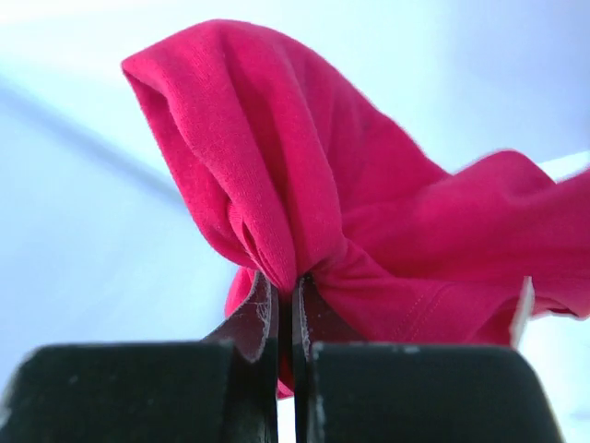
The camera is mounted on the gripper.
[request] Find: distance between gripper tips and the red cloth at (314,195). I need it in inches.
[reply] 1.6 in
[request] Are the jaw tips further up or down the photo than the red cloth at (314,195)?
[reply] down
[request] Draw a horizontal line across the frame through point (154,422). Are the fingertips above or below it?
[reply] above
